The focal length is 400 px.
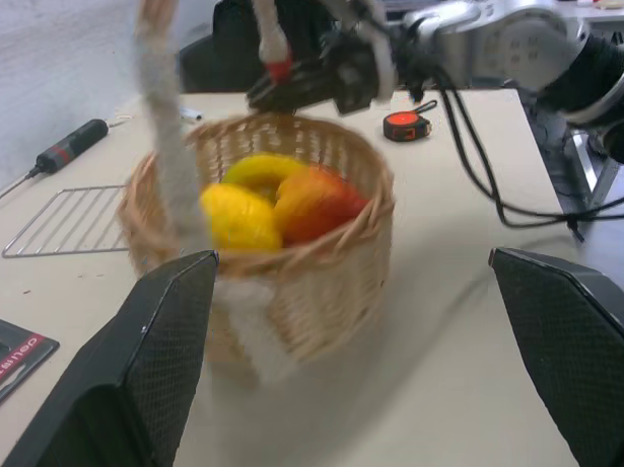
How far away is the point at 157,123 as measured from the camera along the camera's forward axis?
6.61 inches

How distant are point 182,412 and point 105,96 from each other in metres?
0.817

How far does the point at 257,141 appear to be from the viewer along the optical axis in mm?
381

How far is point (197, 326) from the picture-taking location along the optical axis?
84 millimetres

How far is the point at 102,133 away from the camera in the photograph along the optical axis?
741 millimetres

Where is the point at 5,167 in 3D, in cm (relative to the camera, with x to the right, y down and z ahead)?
(-46.0, -9.9, 58.7)

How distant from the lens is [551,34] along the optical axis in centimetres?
28.3

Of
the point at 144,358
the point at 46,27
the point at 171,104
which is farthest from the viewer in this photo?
the point at 46,27

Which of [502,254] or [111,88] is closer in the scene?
[502,254]

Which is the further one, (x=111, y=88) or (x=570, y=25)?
(x=111, y=88)

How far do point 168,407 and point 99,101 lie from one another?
809 millimetres

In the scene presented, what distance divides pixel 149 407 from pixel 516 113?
2.365 feet

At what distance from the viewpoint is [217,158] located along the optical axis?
37.6 cm

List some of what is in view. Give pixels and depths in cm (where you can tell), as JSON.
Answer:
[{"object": "orange tape measure", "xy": [405, 125], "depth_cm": 59.3}, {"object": "basket", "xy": [320, 292]}]

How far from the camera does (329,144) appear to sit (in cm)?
35.4

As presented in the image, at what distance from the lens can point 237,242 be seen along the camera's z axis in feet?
0.920

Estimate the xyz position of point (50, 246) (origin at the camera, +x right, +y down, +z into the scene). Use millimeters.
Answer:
(-315, 16, 473)

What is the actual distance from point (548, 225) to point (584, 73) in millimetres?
165
